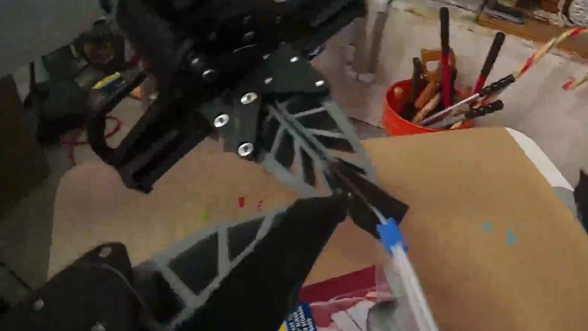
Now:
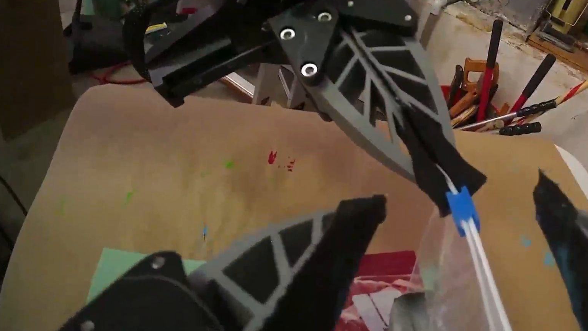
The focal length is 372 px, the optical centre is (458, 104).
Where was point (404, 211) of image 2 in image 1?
hidden
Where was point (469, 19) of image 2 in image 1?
[417, 10]
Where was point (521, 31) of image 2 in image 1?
[470, 12]
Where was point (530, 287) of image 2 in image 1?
[496, 267]
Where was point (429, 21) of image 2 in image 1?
[378, 20]
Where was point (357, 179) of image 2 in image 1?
hidden
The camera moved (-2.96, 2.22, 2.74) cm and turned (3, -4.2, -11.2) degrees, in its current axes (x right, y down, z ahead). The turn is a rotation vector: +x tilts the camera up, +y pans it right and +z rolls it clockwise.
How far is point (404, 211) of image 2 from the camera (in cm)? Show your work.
In image 1: hidden, so can't triangulate
Depth ~ 29.2 cm
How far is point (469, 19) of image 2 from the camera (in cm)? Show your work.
In image 1: (417, 10)
Lens distortion: small
With the camera's turn undone = (417, 10) rotated by (-3, 4.2, 11.2) degrees = (461, 27)
Parallax in x = 461 - 469 = -8 px, too small to triangulate
Depth ~ 133.9 cm
